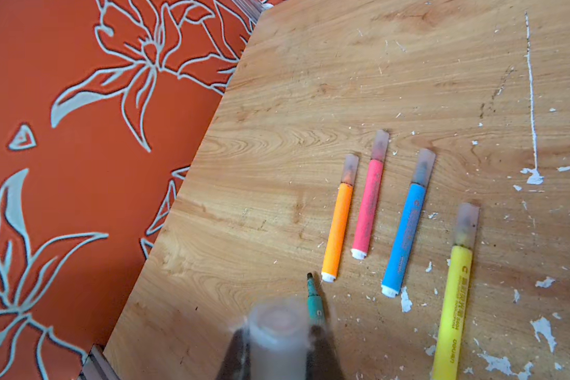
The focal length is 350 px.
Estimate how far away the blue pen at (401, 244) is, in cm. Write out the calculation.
Actual size ≈ 13.4 cm
Edge pixels: (388, 296), (427, 149)
Apparent size = √((427 − 388)² + (296 − 149)²) = 152 px
Distance = focal length × actual size ÷ apparent size = 350 × 13.4 ÷ 152 = 30.9 cm
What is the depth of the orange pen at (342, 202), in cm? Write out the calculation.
Actual size ≈ 13.5 cm
Edge pixels: (328, 281), (352, 154)
Apparent size = √((352 − 328)² + (281 − 154)²) = 129 px
Distance = focal length × actual size ÷ apparent size = 350 × 13.5 ÷ 129 = 36.6 cm
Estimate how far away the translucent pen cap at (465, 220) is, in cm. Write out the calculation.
Actual size ≈ 3.5 cm
Edge pixels: (462, 246), (468, 203)
Apparent size = √((468 − 462)² + (246 − 203)²) = 43 px
Distance = focal length × actual size ÷ apparent size = 350 × 3.5 ÷ 43 = 28.5 cm
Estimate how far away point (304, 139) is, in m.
0.493
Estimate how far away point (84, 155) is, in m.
0.608
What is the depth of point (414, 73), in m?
0.417
